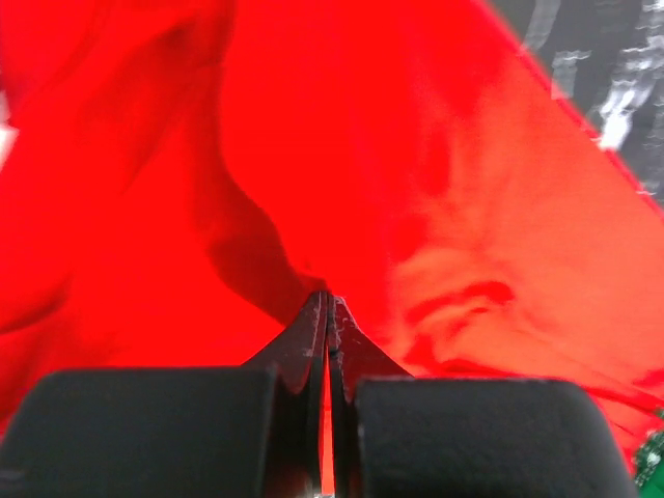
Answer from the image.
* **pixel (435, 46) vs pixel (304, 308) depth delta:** 28 mm.
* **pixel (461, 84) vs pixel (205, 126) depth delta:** 40 mm.
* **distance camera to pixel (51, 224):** 127 mm.
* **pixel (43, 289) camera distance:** 129 mm.
